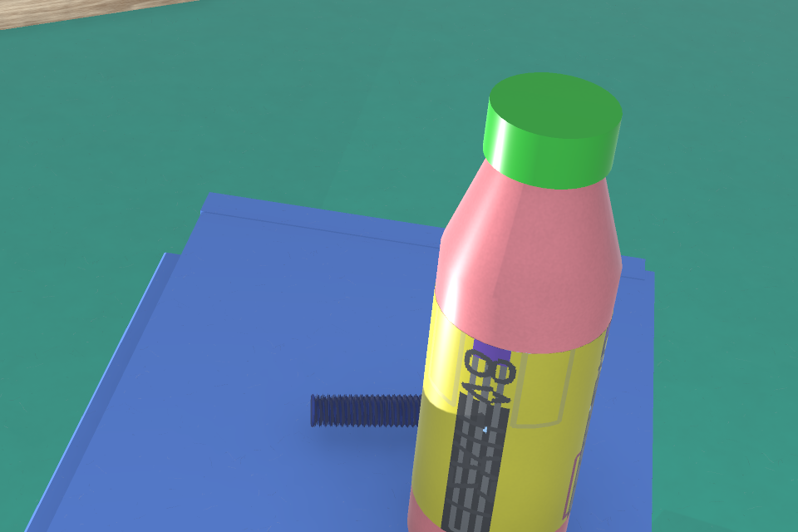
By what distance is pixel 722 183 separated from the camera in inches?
121.12

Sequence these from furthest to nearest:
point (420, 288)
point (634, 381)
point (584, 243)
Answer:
point (420, 288)
point (634, 381)
point (584, 243)

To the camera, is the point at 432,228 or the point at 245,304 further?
the point at 432,228

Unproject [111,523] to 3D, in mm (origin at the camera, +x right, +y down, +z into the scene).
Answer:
(-78, 70, 392)

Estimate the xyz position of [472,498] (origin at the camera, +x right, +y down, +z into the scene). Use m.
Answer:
(0.019, 0.059, 0.368)

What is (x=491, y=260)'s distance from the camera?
33.1 centimetres

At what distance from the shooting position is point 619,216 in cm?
293.8

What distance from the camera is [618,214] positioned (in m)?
2.94

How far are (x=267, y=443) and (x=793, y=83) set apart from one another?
3248mm

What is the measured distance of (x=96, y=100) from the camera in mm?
3140

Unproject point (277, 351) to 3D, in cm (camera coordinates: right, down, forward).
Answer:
(-3.8, 2.7, 45.7)

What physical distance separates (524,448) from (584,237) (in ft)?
0.20

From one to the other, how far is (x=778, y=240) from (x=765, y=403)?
1.725 feet

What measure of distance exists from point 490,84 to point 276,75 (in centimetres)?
49.2

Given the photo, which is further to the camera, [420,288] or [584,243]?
[420,288]

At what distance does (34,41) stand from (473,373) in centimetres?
315.4

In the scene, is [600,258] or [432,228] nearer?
[600,258]

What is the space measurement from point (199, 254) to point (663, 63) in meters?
3.13

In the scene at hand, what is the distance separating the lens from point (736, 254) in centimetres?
286.0

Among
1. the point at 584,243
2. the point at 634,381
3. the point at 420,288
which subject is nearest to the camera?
the point at 584,243

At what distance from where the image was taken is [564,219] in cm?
32.5

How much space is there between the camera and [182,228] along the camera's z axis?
2.78 meters

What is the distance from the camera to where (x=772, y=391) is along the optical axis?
2.52 metres
